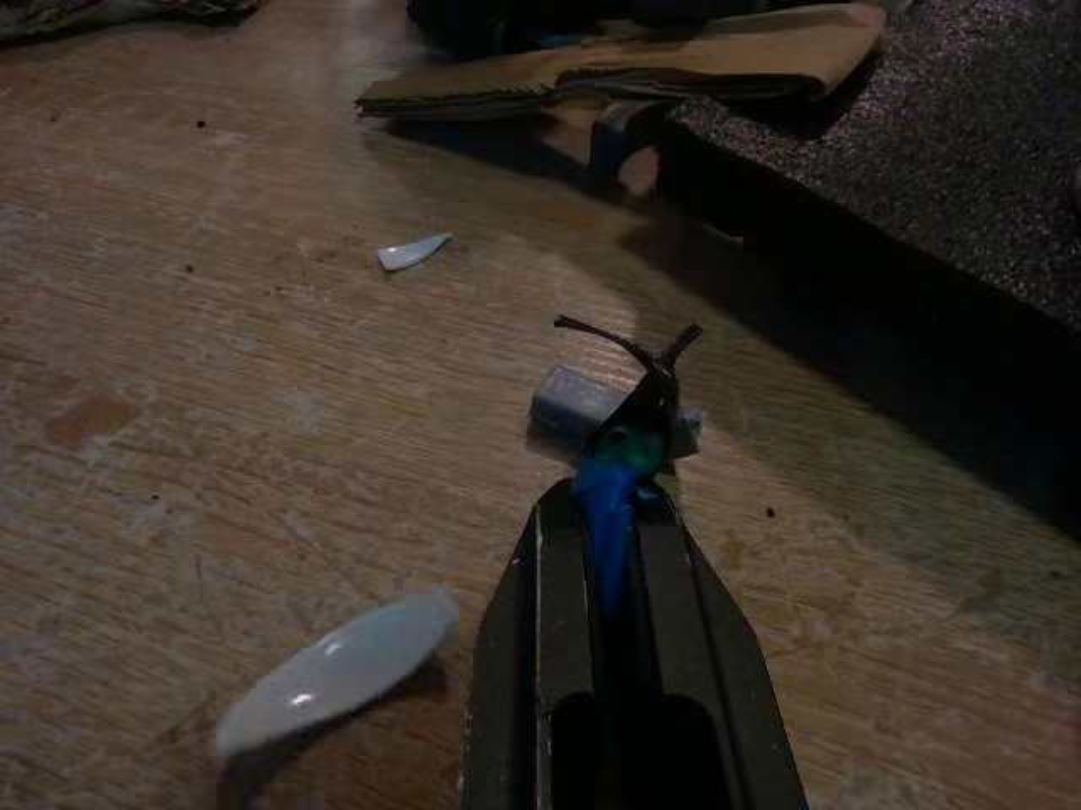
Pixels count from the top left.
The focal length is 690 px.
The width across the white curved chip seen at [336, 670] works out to 0.011 m.
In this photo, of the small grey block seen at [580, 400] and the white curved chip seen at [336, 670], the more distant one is the small grey block.
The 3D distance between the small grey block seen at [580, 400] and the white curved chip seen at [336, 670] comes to 0.061 m.
